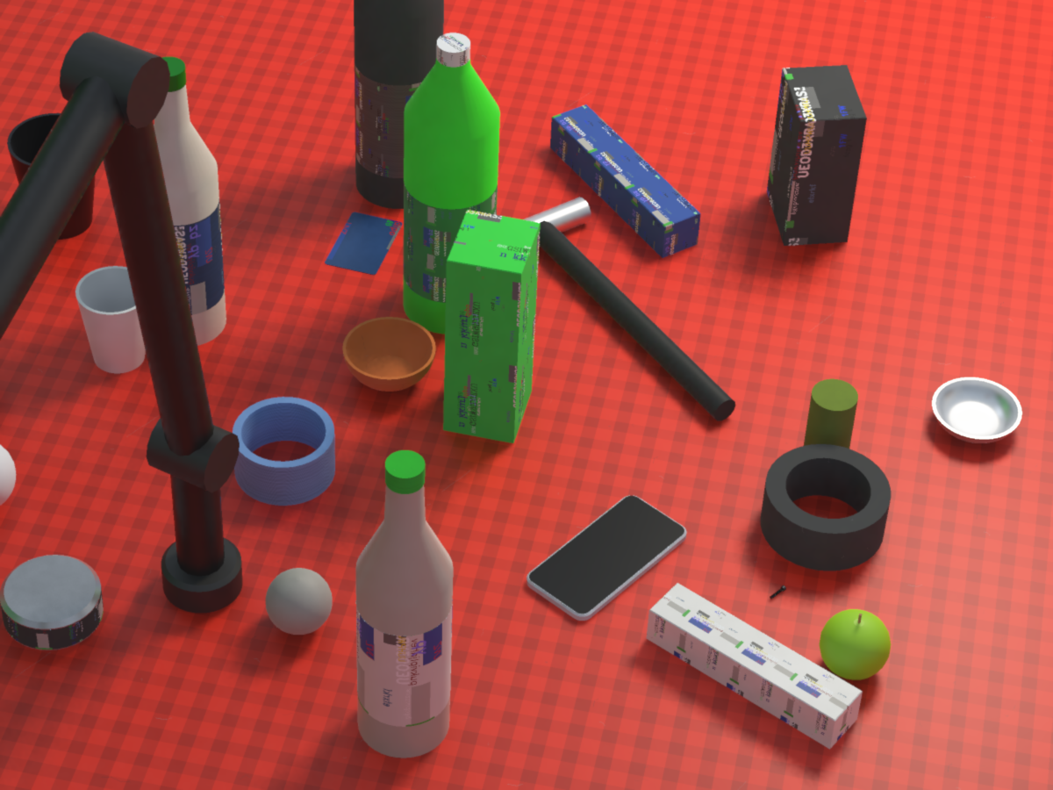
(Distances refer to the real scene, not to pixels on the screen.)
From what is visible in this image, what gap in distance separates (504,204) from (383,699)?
2.386ft

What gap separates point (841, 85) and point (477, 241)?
476mm

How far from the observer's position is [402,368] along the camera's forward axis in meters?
2.457

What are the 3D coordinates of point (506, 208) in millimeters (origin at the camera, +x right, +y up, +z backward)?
(-20, 190, -2643)

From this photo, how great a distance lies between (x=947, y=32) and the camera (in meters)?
2.898

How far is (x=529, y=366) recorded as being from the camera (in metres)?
2.402

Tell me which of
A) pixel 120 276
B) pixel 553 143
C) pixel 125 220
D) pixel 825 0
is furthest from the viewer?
pixel 825 0

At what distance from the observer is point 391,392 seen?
2.438 meters

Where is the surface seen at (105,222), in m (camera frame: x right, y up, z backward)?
(-0.423, 0.173, -2.604)

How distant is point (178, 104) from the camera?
7.575 ft

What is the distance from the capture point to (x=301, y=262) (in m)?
2.571

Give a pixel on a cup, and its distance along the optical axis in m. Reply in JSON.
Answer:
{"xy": [111, 319], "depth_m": 2.384}

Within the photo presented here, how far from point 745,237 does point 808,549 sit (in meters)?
0.456

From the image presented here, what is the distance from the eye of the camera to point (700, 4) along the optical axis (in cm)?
291.9

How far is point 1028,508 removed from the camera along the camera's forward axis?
7.731 feet

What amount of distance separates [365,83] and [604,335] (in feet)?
1.124

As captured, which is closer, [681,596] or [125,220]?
[125,220]

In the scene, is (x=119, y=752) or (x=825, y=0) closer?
(x=119, y=752)
